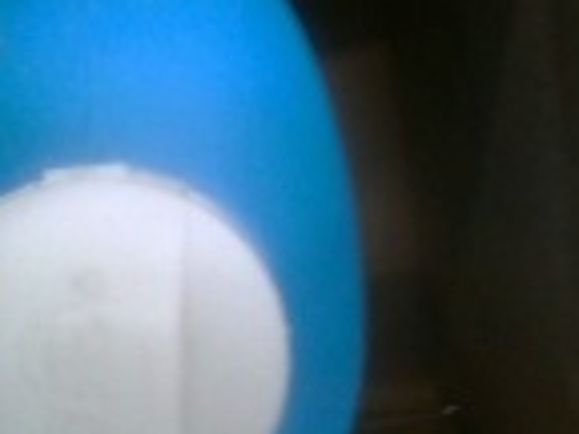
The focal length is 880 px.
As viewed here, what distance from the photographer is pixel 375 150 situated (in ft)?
0.874

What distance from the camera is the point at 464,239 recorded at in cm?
20.8

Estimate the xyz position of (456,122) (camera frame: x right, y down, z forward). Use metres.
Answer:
(0.037, -0.021, 0.202)

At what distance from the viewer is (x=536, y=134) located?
0.490ft

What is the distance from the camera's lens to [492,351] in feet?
0.640

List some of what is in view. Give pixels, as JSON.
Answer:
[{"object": "white screw cap", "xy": [158, 271]}]

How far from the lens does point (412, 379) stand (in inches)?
10.56

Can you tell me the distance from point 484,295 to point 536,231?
4.4 cm

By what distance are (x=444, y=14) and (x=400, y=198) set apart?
0.250 ft

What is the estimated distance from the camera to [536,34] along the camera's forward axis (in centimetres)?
14.3

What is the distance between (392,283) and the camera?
270mm

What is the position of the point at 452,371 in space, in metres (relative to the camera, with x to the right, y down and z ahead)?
(0.044, 0.042, 0.240)

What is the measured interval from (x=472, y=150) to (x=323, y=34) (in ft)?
0.284

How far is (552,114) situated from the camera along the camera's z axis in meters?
0.141
